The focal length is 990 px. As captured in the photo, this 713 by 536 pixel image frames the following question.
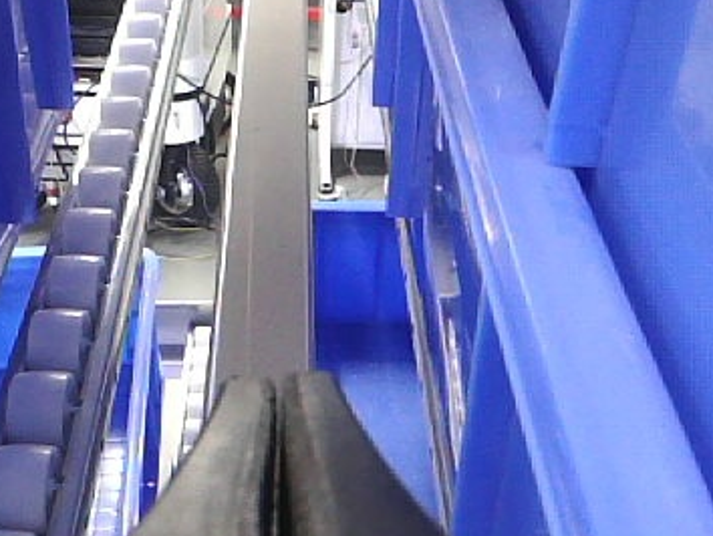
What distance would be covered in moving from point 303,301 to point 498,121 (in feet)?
0.64

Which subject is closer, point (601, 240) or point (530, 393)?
point (530, 393)

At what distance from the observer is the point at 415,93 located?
463 mm

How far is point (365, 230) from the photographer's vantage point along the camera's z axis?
107.5cm

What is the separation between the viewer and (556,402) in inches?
5.75

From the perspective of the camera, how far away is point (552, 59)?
0.23 meters

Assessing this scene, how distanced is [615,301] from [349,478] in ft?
0.27

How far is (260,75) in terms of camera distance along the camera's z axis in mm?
540

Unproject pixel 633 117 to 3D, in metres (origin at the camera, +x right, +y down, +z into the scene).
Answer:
(0.047, -0.026, 0.174)

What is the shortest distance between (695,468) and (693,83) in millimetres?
55

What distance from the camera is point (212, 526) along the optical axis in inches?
3.27

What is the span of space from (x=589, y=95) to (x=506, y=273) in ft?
0.13

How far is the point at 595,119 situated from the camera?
0.19 metres

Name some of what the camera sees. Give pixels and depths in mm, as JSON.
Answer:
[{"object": "roller track", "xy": [65, 355], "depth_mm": 395}, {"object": "dark rail", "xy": [272, 111], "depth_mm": 508}]

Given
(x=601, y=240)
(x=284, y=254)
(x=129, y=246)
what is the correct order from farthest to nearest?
(x=129, y=246) → (x=284, y=254) → (x=601, y=240)

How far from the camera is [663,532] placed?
12.9 cm

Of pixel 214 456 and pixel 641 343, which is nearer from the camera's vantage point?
pixel 214 456

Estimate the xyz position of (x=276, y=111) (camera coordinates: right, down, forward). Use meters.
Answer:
(-0.041, -0.081, 0.508)
